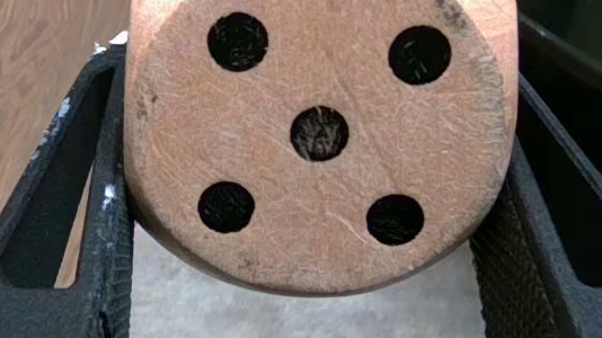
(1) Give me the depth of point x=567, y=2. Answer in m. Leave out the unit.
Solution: 0.551
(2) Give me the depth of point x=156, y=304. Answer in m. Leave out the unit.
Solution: 0.840
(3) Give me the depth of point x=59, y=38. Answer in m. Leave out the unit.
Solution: 1.145
